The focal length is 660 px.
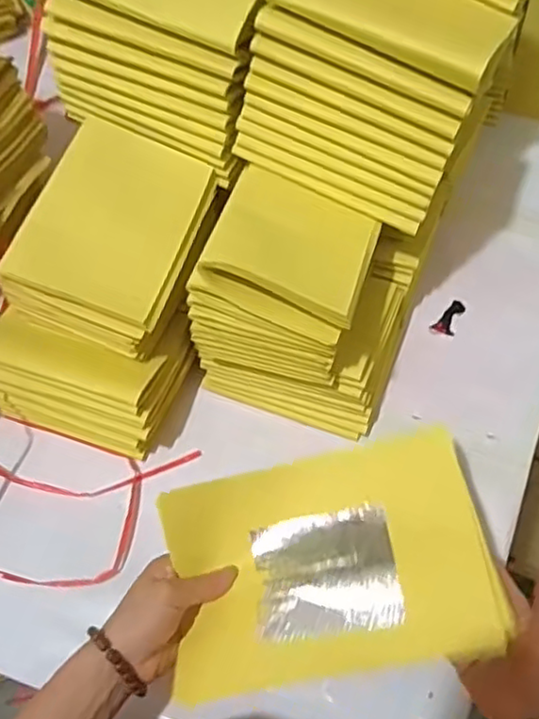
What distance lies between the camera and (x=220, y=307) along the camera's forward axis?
1.699ft

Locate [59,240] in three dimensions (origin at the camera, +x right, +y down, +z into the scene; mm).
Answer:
(-165, -92, 543)

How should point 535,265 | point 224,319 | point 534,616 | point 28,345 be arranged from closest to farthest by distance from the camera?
point 534,616 → point 224,319 → point 28,345 → point 535,265

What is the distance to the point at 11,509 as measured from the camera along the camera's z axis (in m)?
0.617

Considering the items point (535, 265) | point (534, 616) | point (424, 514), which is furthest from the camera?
point (535, 265)

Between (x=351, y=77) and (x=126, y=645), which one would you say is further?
(x=351, y=77)

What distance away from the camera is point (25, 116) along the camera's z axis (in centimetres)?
71.2

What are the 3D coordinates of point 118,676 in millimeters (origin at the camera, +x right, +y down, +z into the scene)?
(-101, 212, 425)

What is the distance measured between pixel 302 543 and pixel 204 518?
76 mm

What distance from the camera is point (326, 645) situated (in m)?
0.452

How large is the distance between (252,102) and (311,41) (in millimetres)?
62

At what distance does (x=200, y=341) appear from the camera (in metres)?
0.567

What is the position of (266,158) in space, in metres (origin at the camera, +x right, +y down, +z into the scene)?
(-0.002, -0.161, 0.562)

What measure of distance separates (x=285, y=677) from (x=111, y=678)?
0.393 ft

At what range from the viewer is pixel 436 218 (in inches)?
27.24

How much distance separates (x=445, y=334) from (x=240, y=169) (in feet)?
0.834

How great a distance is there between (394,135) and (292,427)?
10.59 inches

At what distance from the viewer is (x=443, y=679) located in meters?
0.507

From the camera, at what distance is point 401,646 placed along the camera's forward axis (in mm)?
444

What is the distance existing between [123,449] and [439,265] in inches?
14.67

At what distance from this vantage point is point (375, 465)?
1.626ft

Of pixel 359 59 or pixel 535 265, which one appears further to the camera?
pixel 535 265

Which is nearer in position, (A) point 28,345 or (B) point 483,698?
(B) point 483,698
